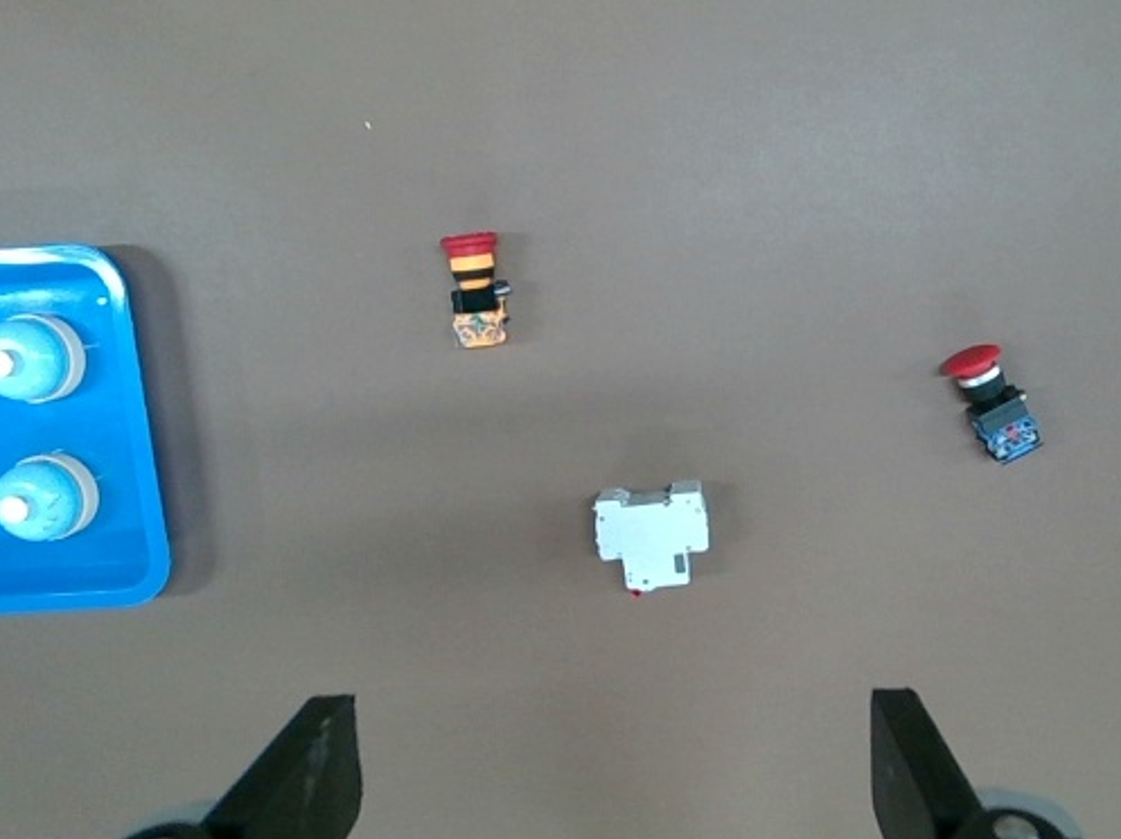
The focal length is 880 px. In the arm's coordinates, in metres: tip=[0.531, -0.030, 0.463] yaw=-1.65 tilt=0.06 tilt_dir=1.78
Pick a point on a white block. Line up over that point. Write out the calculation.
White block: at (650, 535)
Where the gripper would land: (691, 384)
Error right in the picture ≈ -0.029 m
Error up in the picture ≈ -0.102 m
Picture right, in the arm's axes = (cos(yaw), sin(yaw)) = (cos(-1.65), sin(-1.65)) = (-0.079, -0.997)
Picture up, in the arm's axes = (-sin(yaw), cos(yaw)) = (0.997, -0.079)
Move = error right × picture right + error up × picture up = -0.029 × (-0.079, -0.997) + (-0.102) × (0.997, -0.079) = (-0.099, 0.037) m
Target = tip + move = (0.531, -0.030) + (-0.099, 0.037) = (0.432, 0.007) m
Length of the move = √((-0.099)² + 0.037²) = 0.106 m
Lined up to begin with (within 0.02 m)? 0.106 ≥ 0.02, so no
